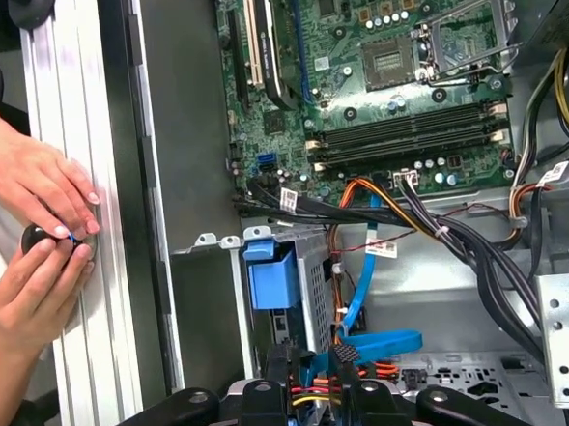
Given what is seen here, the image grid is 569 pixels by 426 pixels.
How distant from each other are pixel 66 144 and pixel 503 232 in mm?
494

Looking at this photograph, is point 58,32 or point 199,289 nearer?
point 199,289

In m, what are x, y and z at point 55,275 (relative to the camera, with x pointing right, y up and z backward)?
(-0.246, -0.068, -0.408)

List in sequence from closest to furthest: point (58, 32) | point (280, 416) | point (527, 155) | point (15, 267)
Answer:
1. point (280, 416)
2. point (527, 155)
3. point (15, 267)
4. point (58, 32)

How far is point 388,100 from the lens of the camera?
1.091 feet

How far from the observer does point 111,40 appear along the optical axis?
0.764 ft

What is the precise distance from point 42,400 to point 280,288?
59.0 centimetres

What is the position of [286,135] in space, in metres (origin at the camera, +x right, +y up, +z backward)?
(0.002, 0.073, -0.363)

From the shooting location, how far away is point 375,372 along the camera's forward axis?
21.4 centimetres

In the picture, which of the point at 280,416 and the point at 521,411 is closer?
the point at 280,416

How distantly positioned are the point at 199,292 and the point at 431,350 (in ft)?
0.69

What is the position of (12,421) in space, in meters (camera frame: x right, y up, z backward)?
(-0.413, -0.317, -0.574)

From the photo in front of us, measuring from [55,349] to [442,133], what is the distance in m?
0.52

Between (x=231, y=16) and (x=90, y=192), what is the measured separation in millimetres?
254

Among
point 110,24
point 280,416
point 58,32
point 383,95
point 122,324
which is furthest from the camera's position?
point 58,32

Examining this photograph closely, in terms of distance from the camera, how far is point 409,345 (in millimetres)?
194

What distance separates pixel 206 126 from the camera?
33.2 centimetres

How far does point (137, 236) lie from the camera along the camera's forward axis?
0.749 feet

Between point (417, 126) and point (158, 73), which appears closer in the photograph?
point (158, 73)

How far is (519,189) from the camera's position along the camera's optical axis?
11.17 inches

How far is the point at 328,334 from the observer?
266 millimetres

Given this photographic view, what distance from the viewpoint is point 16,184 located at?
16.43 inches

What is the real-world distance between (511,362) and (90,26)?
1.877ft
